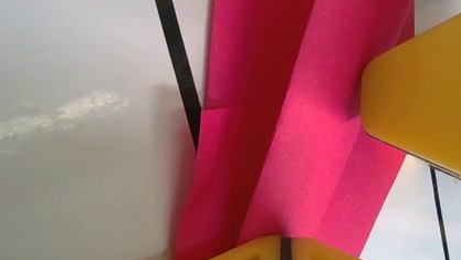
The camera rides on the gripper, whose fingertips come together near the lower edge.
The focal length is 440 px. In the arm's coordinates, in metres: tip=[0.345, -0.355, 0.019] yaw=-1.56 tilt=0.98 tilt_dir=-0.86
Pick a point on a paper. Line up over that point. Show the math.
Paper: at (304, 20)
Spot straight below the gripper: (256, 252)
Offset right in the image ≈ 0.004 m
Offset up in the image ≈ 0.053 m
Image right, in the arm's axes = (cos(yaw), sin(yaw)) = (cos(-1.56), sin(-1.56)) = (0.011, -1.000)
Image up, in the arm's axes = (-sin(yaw), cos(yaw)) = (1.000, 0.011)
Move = offset right * image right + offset up * image up = 0.004 * (0.011, -1.000) + 0.053 * (1.000, 0.011) = (0.053, -0.003) m
Target = tip + move = (0.345, -0.355) + (0.053, -0.003) = (0.398, -0.358) m
Length of the move = sqrt(0.053^2 + (-0.003)^2) = 0.053 m
Lined up before moving (within 0.02 m)? 0.053 >= 0.02, so no
